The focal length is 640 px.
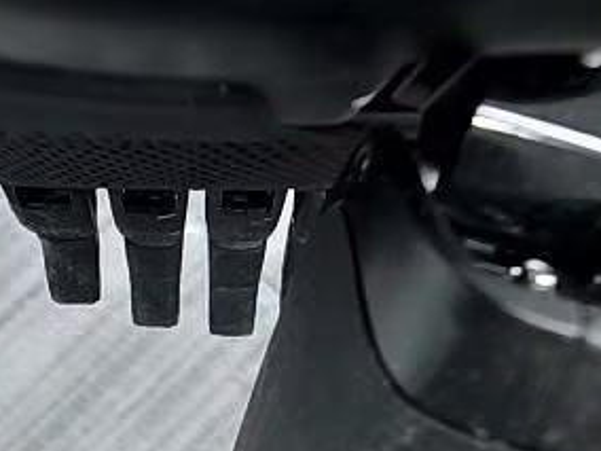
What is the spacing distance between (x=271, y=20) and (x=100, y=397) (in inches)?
23.72

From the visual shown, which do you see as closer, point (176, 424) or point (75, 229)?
point (75, 229)

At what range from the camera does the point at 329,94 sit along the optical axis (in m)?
0.066

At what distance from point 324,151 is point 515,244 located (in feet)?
0.089

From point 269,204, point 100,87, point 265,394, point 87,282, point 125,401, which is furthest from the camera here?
point 125,401

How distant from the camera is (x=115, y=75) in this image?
0.062 metres

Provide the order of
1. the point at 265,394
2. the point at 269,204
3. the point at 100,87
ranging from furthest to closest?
the point at 269,204 > the point at 265,394 > the point at 100,87

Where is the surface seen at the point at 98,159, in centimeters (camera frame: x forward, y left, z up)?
(9.0, 2.9, 0.9)

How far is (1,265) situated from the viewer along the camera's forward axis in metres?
0.613

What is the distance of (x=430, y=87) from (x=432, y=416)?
0.117ft

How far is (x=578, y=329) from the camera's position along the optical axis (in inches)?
2.68

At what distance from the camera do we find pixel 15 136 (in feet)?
0.264

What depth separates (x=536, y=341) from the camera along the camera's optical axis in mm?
69

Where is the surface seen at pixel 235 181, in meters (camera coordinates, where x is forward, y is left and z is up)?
(0.097, 0.010, 0.007)

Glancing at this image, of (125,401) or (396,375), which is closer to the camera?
(396,375)

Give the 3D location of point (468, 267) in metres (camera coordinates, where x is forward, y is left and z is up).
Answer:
(0.070, -0.017, -0.005)

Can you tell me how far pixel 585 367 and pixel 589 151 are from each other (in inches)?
0.87

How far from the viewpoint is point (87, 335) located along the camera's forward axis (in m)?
0.612

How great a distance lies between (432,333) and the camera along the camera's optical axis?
0.232 feet

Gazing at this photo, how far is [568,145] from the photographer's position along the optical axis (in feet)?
0.236

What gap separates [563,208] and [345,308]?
25 mm

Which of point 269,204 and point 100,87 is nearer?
point 100,87

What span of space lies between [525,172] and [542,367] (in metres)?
0.020
